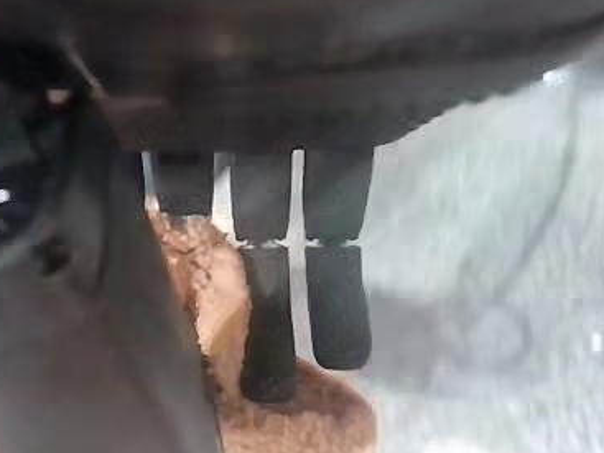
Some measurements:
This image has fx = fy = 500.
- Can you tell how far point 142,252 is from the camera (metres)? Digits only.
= 0.066
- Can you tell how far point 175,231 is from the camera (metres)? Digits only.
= 0.107
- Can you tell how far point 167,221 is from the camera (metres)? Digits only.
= 0.108
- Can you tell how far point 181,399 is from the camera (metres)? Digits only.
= 0.075
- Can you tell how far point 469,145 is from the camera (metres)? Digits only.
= 0.532
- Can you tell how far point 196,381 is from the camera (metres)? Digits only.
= 0.081
